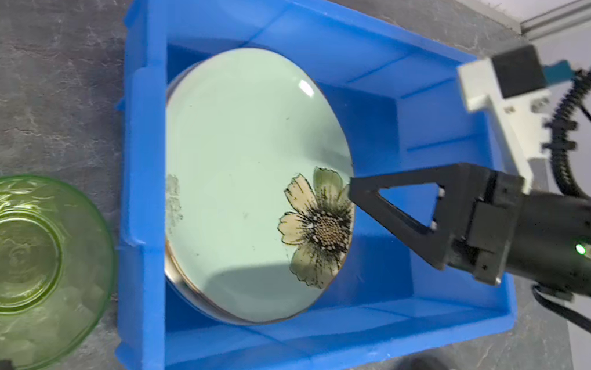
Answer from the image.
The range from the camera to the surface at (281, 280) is 32.4 centimeters.
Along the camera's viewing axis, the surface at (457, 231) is 28.2 centimeters out.
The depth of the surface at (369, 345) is 29.2 centimeters.
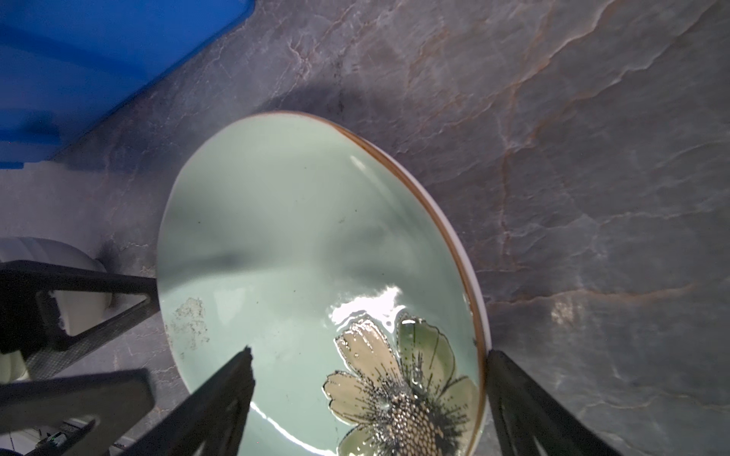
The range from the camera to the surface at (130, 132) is 21.6 centimeters.
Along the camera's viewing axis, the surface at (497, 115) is 10.9 centimeters out.
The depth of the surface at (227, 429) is 8.0 centimeters.
